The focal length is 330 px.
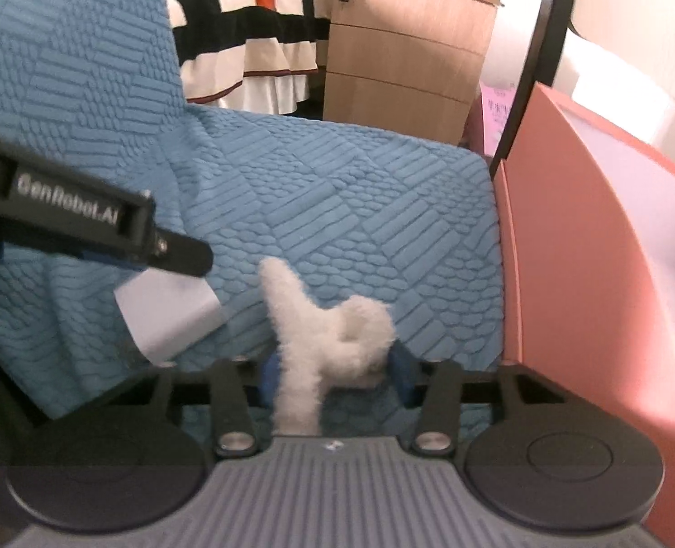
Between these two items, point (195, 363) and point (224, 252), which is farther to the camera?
point (224, 252)

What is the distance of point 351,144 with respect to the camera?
0.32 meters

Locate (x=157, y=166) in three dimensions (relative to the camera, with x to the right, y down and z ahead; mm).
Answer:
(-184, -109, 292)

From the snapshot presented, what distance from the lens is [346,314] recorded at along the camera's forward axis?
0.15m

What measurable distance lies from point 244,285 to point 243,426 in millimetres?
157

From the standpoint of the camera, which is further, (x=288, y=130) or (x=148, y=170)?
(x=288, y=130)

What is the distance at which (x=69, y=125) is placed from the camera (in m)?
0.21

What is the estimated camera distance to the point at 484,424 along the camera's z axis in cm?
14.5

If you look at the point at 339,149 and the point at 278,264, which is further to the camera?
the point at 339,149

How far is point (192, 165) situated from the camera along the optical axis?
28.3 centimetres

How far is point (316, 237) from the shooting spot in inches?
9.43

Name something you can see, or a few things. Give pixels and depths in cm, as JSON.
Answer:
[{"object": "wooden cabinet", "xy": [403, 62], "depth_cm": 73.4}]

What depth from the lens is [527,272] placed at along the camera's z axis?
0.17m

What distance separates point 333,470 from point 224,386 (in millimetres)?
40

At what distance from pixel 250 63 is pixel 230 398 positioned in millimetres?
684

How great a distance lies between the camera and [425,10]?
60.2 centimetres

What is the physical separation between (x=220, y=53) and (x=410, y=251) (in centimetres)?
46.3

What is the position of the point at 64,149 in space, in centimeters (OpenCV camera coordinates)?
(-25.5, -11.4, 21.6)
